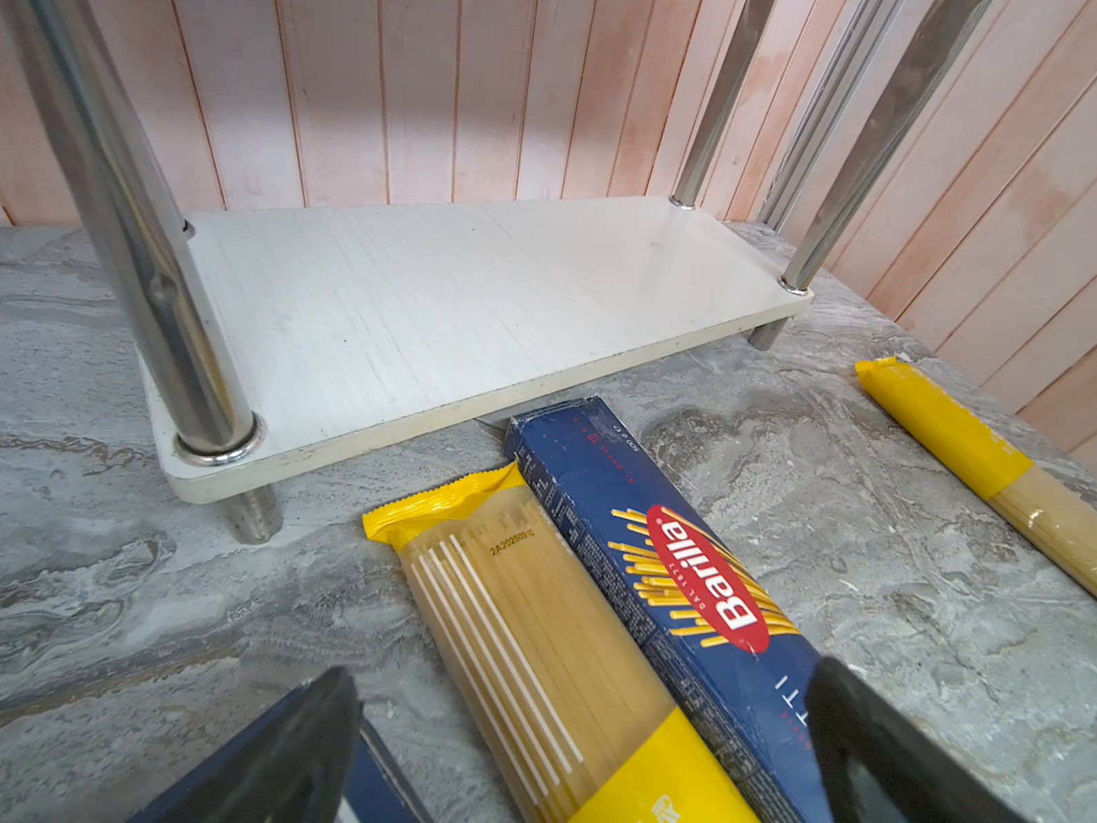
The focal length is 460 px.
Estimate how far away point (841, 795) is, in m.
0.083
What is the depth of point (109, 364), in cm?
27.6
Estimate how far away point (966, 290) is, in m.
0.617
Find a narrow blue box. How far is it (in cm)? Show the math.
Pixel: (729, 653)
Opposite edges: (638, 642), (744, 568)
Apparent size = √((744 - 638)² + (642 - 568)²) = 129 px
Real size ≈ 6.6 cm
Distance from the camera = focal length · real size / apparent size = 460 · 6.6 / 129 = 23.5 cm
